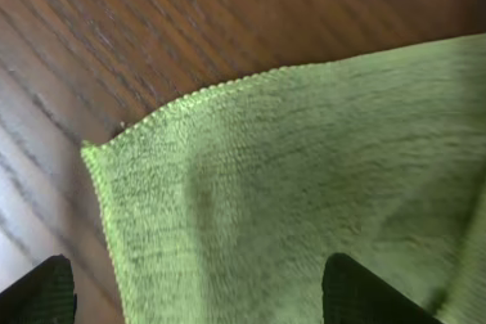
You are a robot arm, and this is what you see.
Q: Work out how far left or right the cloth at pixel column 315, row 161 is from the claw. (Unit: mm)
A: right: 41 mm
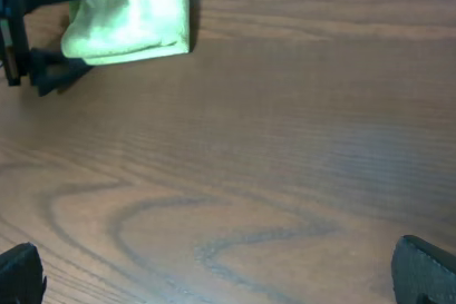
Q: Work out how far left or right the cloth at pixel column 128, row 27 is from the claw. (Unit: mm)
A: left: 92 mm
